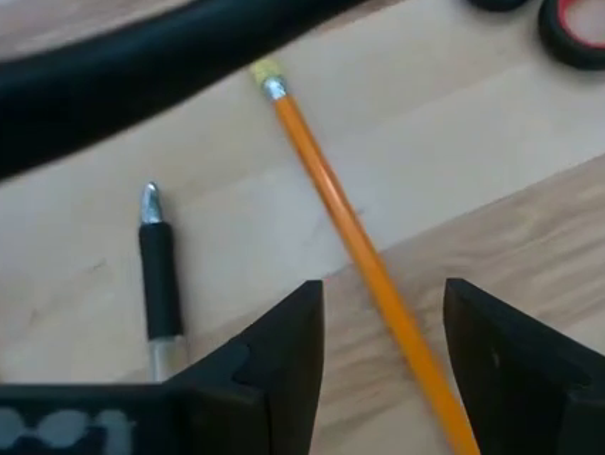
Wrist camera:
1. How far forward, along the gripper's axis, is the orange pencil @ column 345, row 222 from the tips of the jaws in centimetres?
5.4 cm in the pointing direction.
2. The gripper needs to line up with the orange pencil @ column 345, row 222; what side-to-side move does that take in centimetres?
1.1 cm to the left, roughly.
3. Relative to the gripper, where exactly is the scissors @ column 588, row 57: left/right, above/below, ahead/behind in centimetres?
Looks like 7.6 cm to the right, 5.4 cm up and 7.7 cm forward.
